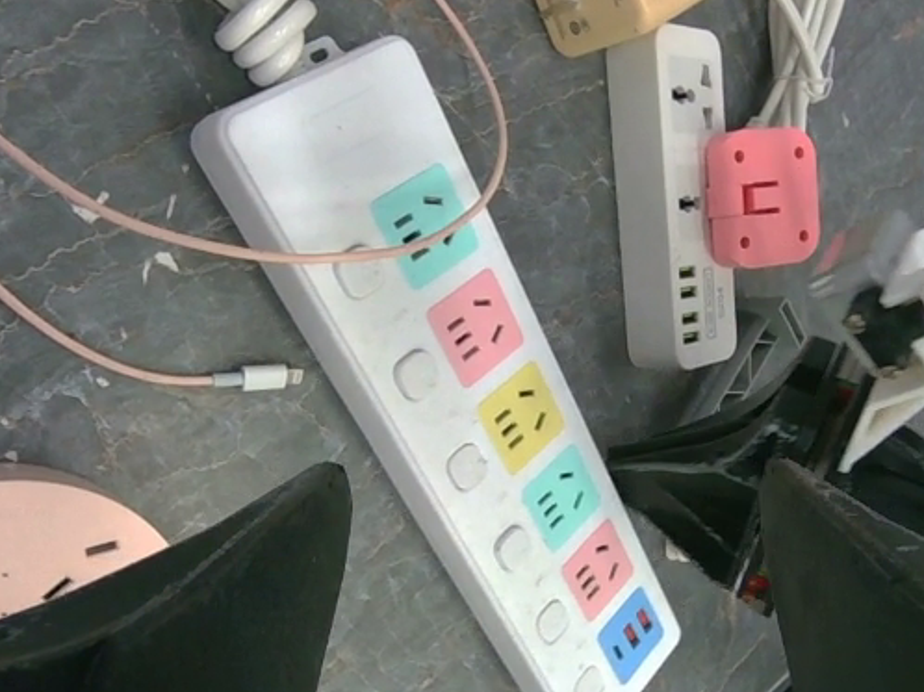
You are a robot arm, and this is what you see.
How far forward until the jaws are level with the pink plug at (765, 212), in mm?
~226 millimetres.
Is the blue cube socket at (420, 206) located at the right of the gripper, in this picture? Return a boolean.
False
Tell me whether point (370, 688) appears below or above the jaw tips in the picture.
Below.
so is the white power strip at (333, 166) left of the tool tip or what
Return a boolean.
True
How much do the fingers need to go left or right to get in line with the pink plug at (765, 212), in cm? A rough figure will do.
Right: 10 centimetres.
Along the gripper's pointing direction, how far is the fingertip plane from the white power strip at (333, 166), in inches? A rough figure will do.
~5 inches.
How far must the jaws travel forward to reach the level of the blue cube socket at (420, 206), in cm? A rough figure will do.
~14 centimetres.
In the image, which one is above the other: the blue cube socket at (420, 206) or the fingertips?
The blue cube socket at (420, 206).
